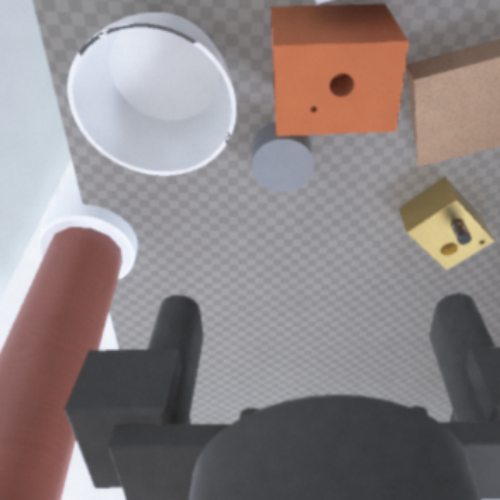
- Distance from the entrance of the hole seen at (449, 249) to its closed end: 0.4 inches
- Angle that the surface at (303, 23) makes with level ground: 90°
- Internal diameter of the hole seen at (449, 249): 0.7 inches
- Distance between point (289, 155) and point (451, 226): 6.5 inches
